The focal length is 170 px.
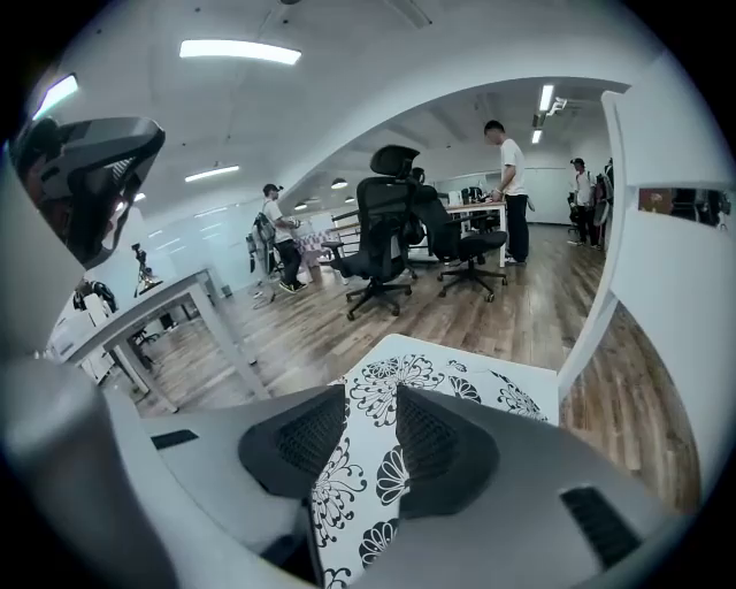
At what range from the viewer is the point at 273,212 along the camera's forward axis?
2.100m

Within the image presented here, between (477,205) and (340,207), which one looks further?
(340,207)

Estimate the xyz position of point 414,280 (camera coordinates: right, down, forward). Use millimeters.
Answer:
(524, -200, 1923)

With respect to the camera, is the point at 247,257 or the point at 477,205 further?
the point at 247,257

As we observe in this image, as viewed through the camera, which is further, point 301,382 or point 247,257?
point 247,257

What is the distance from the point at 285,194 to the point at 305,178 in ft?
3.335

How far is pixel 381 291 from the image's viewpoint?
1.520 meters

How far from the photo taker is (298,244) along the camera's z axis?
8.448 ft

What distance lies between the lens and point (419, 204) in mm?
1546

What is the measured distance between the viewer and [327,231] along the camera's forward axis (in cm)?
202.8

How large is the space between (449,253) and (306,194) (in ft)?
17.132

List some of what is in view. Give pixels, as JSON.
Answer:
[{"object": "printed cushion", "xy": [403, 379]}]

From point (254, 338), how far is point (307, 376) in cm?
88.9

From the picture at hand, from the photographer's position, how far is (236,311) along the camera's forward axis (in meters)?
2.311

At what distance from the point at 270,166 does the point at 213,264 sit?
10.494ft

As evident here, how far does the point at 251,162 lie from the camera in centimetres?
364.1

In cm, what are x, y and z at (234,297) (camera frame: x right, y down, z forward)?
(-296.0, -0.7, 323.0)

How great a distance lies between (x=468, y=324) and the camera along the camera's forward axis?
1.023 meters
